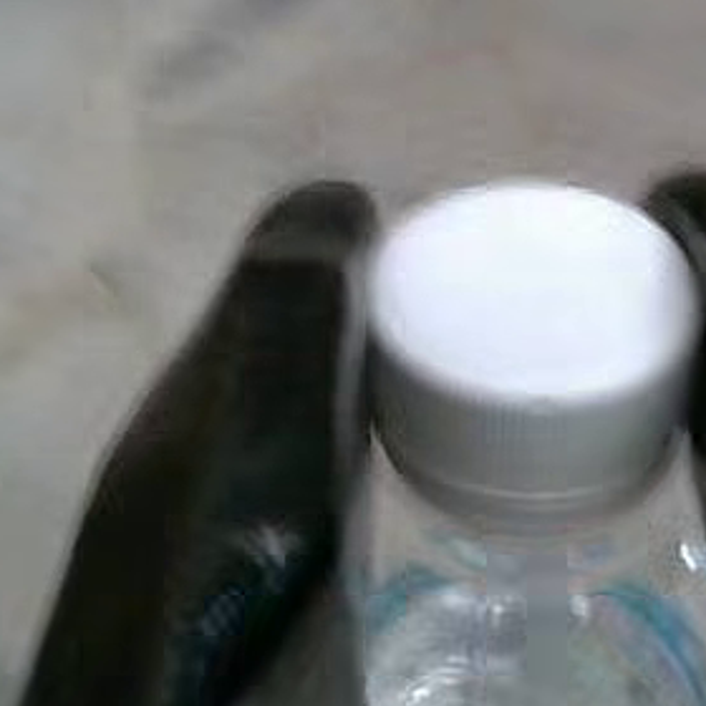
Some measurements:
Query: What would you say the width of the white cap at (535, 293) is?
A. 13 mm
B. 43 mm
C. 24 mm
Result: C
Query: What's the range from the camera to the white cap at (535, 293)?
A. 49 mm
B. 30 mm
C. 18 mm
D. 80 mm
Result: D
